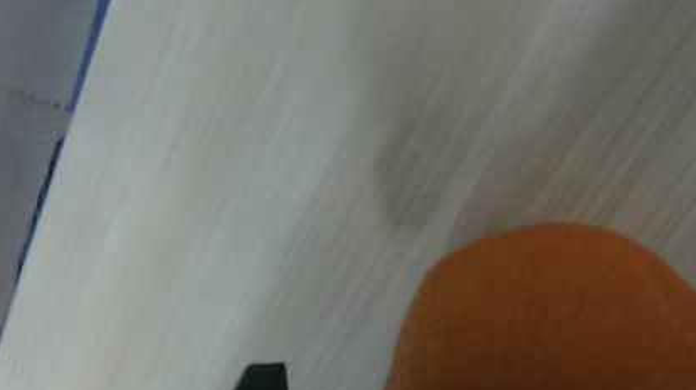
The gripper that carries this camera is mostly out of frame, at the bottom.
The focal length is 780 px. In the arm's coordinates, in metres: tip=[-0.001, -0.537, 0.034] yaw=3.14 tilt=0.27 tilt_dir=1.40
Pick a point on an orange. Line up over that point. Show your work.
Orange: pixel (564, 374)
Where the gripper would land: (516, 312)
Gap right in the image ≈ 0.006 m
Gap up in the image ≈ 0.027 m, ignoring height (the point only appears below the landing spot because of the viewpoint)
Image right, in the arm's axes = (cos(yaw), sin(yaw)) = (cos(3.14), sin(3.14)) = (-1.000, 0.002)
Image up, in the arm's axes = (-sin(yaw), cos(yaw)) = (-0.002, -1.000)
Move = gap right * image right + gap up * image up = 0.006 * (-1.000, 0.002) + 0.027 * (-0.002, -1.000) = (-0.006, -0.027) m
Target = tip + move = (-0.001, -0.537) + (-0.006, -0.027) = (-0.007, -0.564) m
Distance to move = sqrt((-0.006)^2 + (-0.027)^2) = 0.028 m
Already lined up (within 0.02 m)? 0.028 >= 0.02, so no
